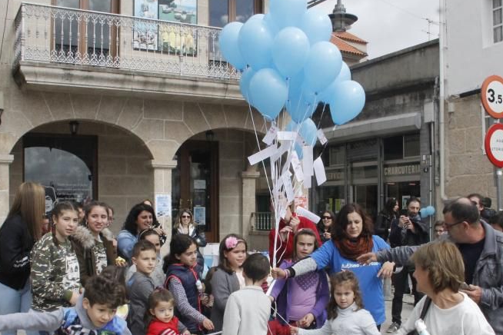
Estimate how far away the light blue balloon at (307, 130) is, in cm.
803.9
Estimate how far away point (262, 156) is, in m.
6.629
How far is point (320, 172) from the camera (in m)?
6.918
